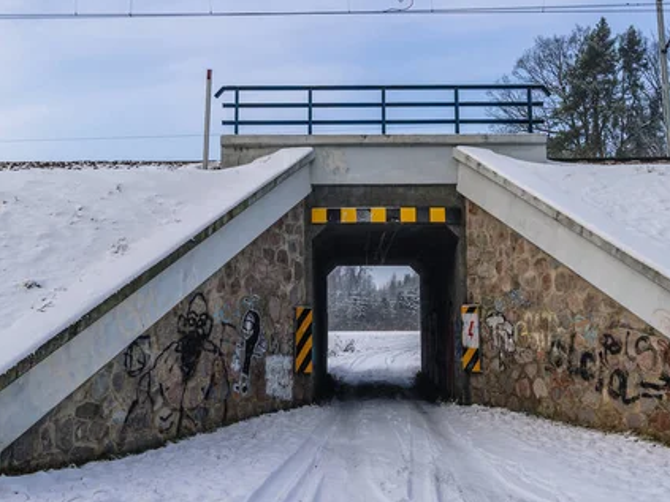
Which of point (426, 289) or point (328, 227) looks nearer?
point (328, 227)

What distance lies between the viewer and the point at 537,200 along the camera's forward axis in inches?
396

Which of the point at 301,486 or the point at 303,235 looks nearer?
the point at 301,486

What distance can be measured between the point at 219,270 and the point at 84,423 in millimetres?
3297

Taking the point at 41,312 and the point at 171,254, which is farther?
the point at 171,254

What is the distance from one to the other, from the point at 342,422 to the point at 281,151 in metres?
6.04

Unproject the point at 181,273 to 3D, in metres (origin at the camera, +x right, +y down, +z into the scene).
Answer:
(-2.14, 0.31, 8.30)

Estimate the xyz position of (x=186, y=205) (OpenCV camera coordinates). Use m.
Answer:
(-2.53, -0.77, 10.15)

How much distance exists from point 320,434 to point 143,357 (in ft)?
9.80

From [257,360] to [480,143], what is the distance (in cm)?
715

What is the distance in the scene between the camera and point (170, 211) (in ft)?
32.4

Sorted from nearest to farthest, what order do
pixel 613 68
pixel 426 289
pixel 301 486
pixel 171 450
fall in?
1. pixel 301 486
2. pixel 171 450
3. pixel 426 289
4. pixel 613 68

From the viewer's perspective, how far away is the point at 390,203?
506 inches

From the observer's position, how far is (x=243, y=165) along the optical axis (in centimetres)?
1369

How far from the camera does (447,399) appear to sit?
13.5 meters

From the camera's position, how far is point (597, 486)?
588 cm

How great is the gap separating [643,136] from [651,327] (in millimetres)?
29488

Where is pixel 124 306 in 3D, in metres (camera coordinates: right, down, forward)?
(-2.55, 0.68, 7.21)

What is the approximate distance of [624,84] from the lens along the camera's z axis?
34.1m

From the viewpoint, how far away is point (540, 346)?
9.93m

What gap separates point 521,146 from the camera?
541 inches

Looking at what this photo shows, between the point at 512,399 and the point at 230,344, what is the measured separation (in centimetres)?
511

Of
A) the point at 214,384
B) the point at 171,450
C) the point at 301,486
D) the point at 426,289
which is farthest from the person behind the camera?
the point at 426,289
